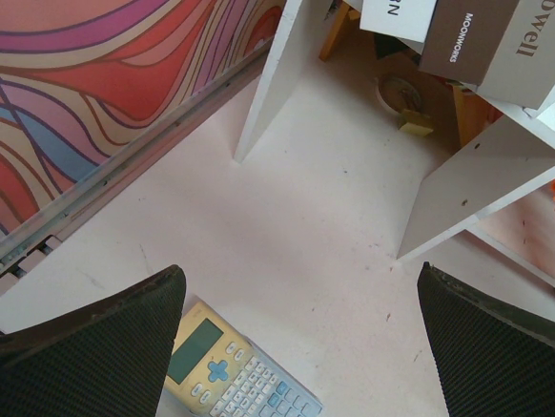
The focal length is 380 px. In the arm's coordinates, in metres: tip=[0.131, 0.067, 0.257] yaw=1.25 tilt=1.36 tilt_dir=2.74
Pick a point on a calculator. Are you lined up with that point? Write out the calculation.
Calculator: at (238, 391)
Going straight down, the gripper lands at: (210, 354)
Error right in the image: about 0.028 m
Error up in the image: about -0.032 m
Image right, in the arm's axes = (cos(yaw), sin(yaw)) = (cos(1.25), sin(1.25)) = (0.315, 0.949)
Image up, in the arm's axes = (-sin(yaw), cos(yaw)) = (-0.949, 0.315)
Move = error right * image right + error up * image up = 0.028 * (0.315, 0.949) + (-0.032) * (-0.949, 0.315) = (0.039, 0.016) m
Target = tip + move = (0.131, 0.067) + (0.039, 0.016) = (0.170, 0.083) m
Length of the move = sqrt(0.039^2 + 0.016^2) = 0.042 m
Lined up (within 0.02 m)? 0.042 >= 0.02, so no
